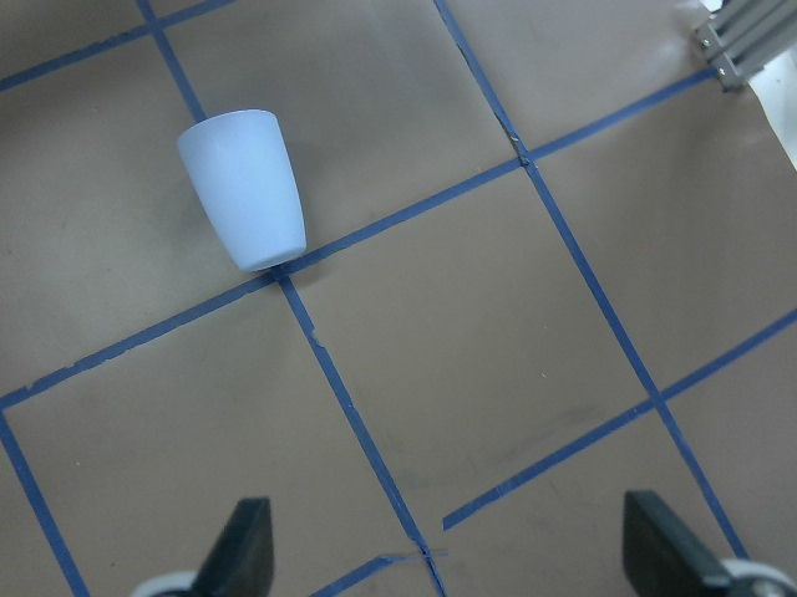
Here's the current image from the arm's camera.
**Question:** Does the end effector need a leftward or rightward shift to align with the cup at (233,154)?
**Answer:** left

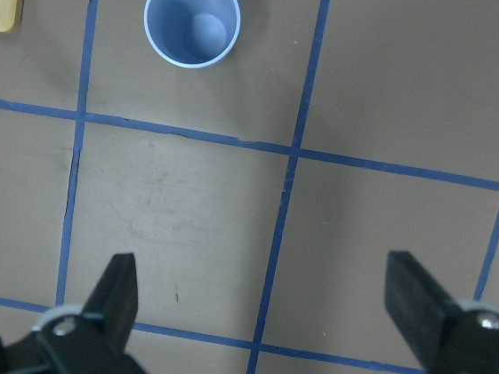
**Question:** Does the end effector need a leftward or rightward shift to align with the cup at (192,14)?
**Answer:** left

